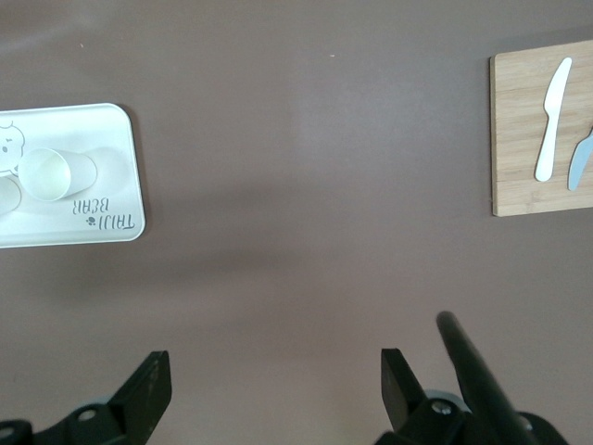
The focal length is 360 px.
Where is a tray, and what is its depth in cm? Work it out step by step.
Location: (102, 222)
Edge pixels: (65, 107), (73, 244)
Apparent span = √((73 − 65)² + (244 − 107)²) = 137 px
Real span ≈ 22.4 cm
Distance = focal length × real span ÷ apparent span = 360 × 22.4 ÷ 137 = 58.9 cm
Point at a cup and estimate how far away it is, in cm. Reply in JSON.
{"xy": [46, 174], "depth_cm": 53.9}
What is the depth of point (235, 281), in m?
0.61
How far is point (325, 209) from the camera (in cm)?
57.8
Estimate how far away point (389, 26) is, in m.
0.52
